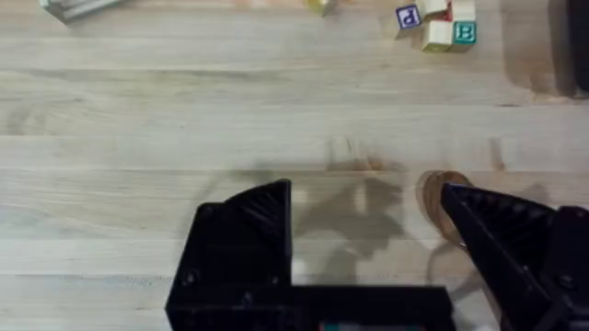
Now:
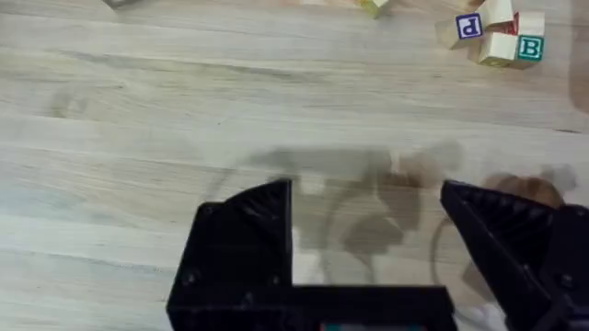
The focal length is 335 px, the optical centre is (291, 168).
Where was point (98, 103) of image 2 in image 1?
[58, 117]
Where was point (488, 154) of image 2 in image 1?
[440, 133]
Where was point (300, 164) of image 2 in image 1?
[266, 159]
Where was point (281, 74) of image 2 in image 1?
[238, 74]
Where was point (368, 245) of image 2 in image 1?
[338, 230]
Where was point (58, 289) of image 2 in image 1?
[26, 310]
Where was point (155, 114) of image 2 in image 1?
[116, 123]
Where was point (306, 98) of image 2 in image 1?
[264, 96]
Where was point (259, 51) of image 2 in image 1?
[216, 55]
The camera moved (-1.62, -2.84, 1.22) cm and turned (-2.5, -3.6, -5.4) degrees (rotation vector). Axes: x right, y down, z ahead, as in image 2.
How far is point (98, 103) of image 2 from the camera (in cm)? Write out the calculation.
In image 1: (58, 117)
Lens distortion: small
With the camera's turn undone = (58, 117) rotated by (2.5, 3.6, 5.4) degrees = (92, 84)
Parallax in y = 84 − 103 = -19 px
Pixels from centre = 84 − 168 = -84 px
Depth = (focal length × move down − pixels from centre × move ahead) ÷ parallax = (335 × (-2.84) − (-84) × 1.22) ÷ (-19) = (-951.4 − (-102.48)) ÷ (-19) = -848.92 ÷ (-19) = 44.7 cm
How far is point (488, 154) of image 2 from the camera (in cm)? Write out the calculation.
In image 1: (440, 133)
Lens distortion: small
With the camera's turn undone = (440, 133) rotated by (2.5, 3.6, 5.4) degrees = (470, 133)
Parallax in y = 133 − 154 = -21 px
Pixels from centre = 133 − 168 = -35 px
Depth = (focal length × move down − pixels from centre × move ahead) ÷ parallax = (335 × (-2.84) − (-35) × 1.22) ÷ (-21) = (-951.4 − (-42.7)) ÷ (-21) = -908.7 ÷ (-21) = 43.3 cm
